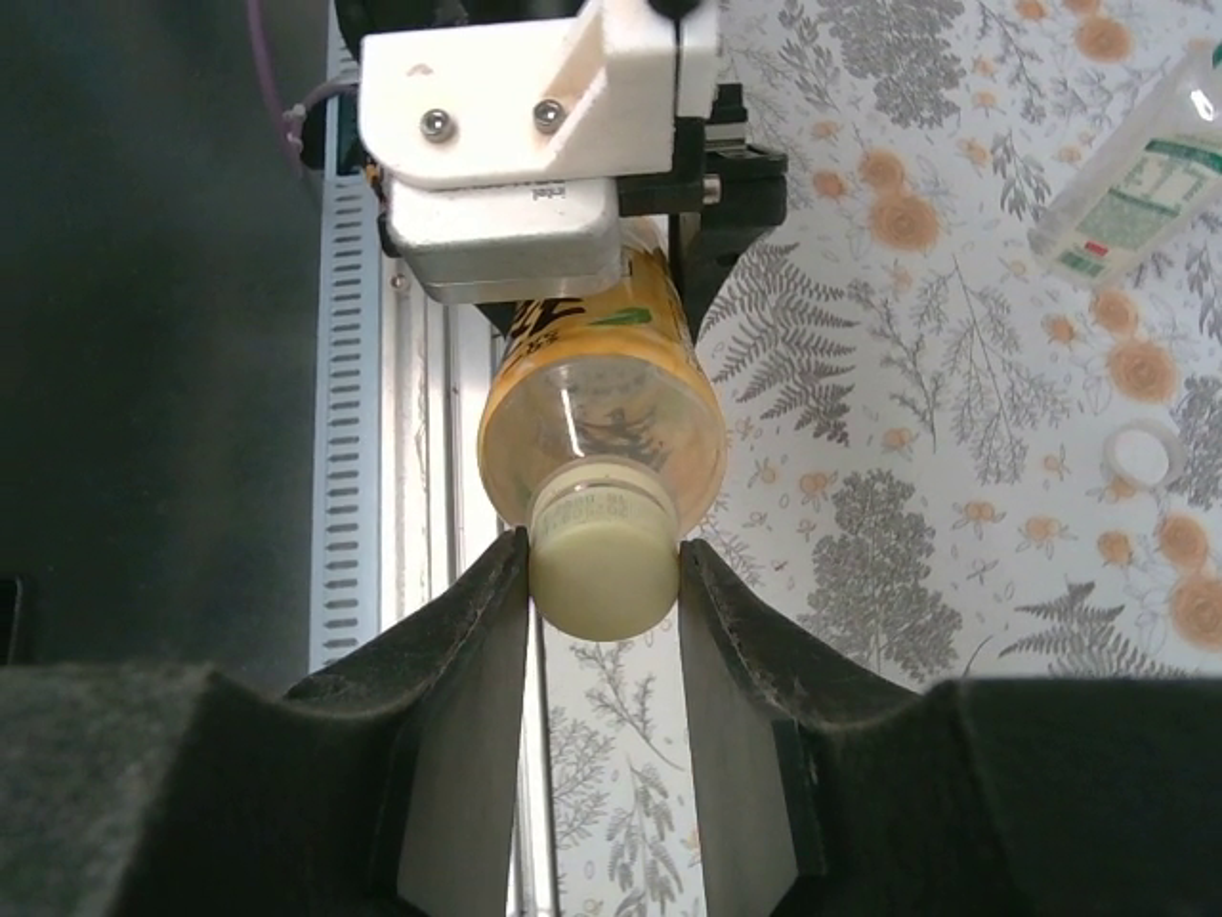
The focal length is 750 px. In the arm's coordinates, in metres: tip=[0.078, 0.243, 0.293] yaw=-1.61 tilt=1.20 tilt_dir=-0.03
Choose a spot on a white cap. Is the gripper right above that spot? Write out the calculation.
White cap: at (604, 524)
Spot straight below the gripper: (606, 552)
Gap right in the image: about 0.000 m
Gap up in the image: about 0.002 m
Image right, in the arm's axes = (cos(yaw), sin(yaw)) = (cos(-1.61), sin(-1.61)) = (-0.039, -0.999)
Image up, in the arm's axes = (-sin(yaw), cos(yaw)) = (0.999, -0.039)
Move = gap right * image right + gap up * image up = 0.000 * (-0.039, -0.999) + 0.002 * (0.999, -0.039) = (0.002, 0.000) m
Target = tip + move = (0.078, 0.243) + (0.002, 0.000) = (0.080, 0.243) m
Length of the move = sqrt(0.002^2 + 0.000^2) = 0.002 m
Lined up (within 0.02 m)? 0.002 < 0.02, so yes
